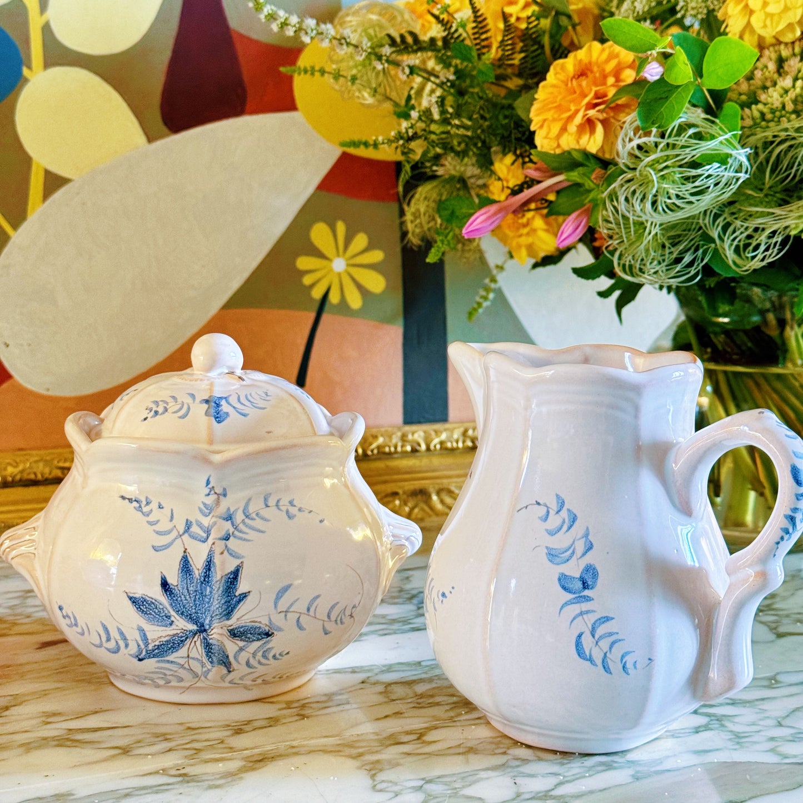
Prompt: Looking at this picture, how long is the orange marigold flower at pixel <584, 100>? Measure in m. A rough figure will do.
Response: Along its longest axis, the orange marigold flower at pixel <584, 100> measures 0.05 m.

